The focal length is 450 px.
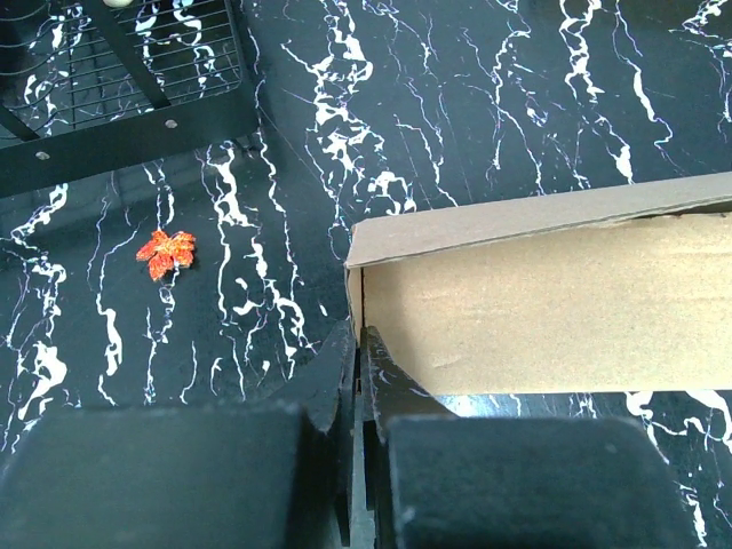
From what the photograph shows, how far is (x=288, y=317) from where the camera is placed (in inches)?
13.43

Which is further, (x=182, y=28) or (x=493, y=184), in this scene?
(x=182, y=28)

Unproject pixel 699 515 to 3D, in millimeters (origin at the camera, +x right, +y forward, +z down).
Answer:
(215, 287, 153)

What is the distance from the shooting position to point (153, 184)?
0.380 metres

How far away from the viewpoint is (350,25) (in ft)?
1.340

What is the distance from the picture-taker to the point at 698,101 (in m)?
0.362

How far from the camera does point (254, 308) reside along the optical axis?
1.132ft

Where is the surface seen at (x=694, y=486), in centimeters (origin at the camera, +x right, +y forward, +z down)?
(21.5, 29.1, 13.7)

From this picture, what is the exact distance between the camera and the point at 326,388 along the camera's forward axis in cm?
9.0

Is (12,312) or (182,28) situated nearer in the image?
(12,312)

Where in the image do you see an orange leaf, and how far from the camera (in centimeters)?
[167, 253], 35.4 centimeters

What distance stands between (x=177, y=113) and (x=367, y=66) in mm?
171

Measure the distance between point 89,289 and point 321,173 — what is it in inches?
8.34

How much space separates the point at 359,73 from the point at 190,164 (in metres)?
0.168

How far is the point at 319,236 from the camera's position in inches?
14.03

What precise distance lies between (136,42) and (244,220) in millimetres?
222

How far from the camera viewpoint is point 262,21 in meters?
0.417
